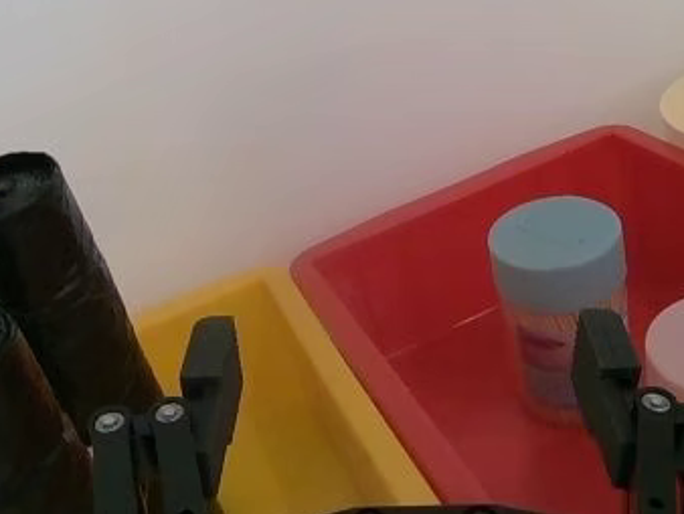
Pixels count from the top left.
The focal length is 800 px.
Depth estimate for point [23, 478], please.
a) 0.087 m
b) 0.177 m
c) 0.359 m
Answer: b)
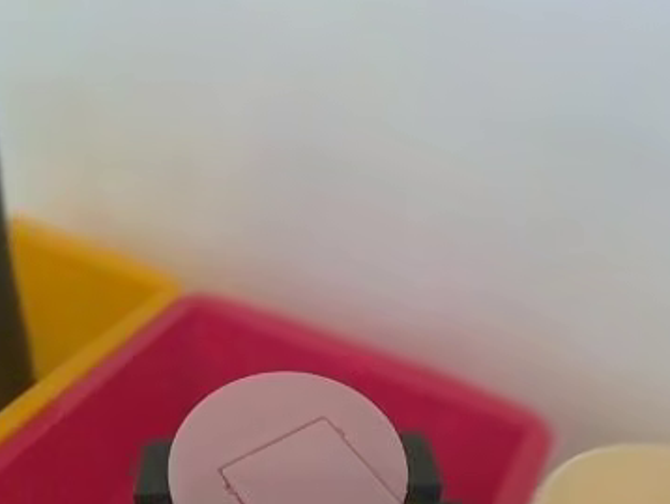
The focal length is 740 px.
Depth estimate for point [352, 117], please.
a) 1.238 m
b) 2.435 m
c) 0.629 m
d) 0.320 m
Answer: d)
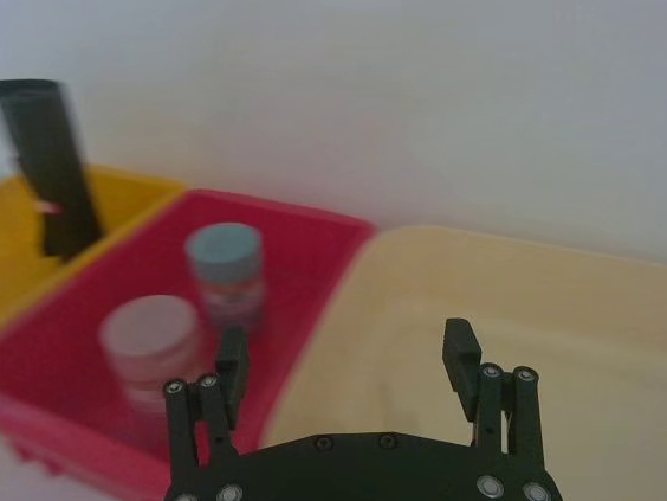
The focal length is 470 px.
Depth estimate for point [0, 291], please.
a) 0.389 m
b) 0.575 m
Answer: a)
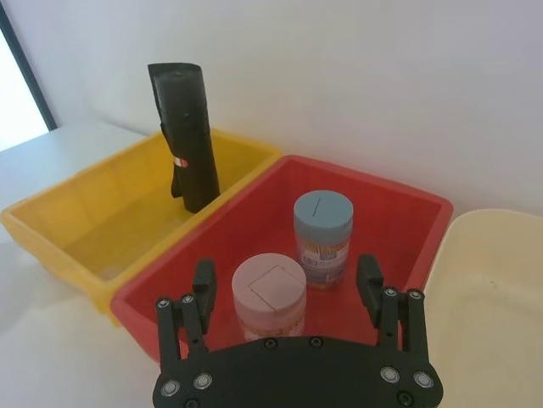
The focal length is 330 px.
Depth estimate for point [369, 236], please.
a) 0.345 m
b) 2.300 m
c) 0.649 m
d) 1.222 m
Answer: a)
